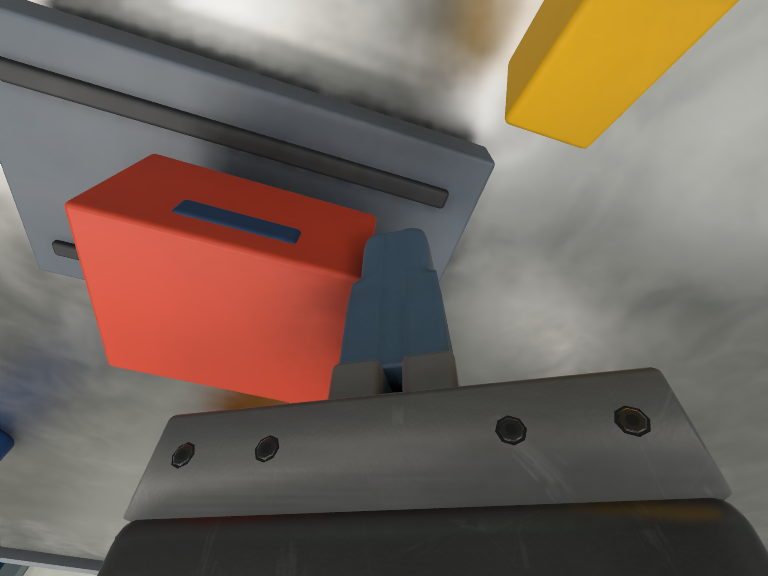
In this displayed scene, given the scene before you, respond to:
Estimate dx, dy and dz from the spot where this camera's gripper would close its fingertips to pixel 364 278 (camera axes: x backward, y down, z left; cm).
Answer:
(2.7, 0.3, 1.3)

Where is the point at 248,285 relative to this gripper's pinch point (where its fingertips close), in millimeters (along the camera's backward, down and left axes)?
(14, 5, 51)

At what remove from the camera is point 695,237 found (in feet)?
0.71

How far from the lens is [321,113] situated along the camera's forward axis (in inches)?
5.86

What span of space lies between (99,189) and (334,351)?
0.09m

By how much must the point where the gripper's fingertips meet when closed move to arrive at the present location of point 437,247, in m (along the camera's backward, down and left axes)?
(-0.054, -0.015, -0.020)

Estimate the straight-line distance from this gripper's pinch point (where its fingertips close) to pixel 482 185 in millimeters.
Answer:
64

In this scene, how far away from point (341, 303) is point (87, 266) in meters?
0.08

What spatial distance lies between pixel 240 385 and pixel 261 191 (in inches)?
3.09

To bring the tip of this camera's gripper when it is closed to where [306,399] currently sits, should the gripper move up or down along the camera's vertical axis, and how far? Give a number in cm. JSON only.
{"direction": "down", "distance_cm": 5.3}

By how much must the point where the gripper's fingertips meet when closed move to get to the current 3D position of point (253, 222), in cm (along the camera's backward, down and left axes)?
(1.2, -1.6, 5.1)

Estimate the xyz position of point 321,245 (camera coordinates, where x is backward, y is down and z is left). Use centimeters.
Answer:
(-12.1, -1.4, 2.1)

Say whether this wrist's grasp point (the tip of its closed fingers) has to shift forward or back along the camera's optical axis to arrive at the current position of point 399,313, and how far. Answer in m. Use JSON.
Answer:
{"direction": "back", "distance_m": 0.039}

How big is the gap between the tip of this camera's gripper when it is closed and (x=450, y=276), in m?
0.12

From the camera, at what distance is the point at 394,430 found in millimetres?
63

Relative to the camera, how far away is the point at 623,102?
0.309 ft

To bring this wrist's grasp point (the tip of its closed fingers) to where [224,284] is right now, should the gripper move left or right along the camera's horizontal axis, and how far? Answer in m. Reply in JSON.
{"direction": "left", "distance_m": 0.059}

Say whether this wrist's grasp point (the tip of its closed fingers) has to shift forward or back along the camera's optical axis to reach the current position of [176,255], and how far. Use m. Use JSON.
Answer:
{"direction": "back", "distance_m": 0.020}

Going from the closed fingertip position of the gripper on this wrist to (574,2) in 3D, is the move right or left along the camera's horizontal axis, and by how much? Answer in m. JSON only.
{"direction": "right", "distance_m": 0.035}

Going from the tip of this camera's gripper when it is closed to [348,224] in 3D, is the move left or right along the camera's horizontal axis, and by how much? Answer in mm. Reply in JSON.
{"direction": "left", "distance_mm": 21}
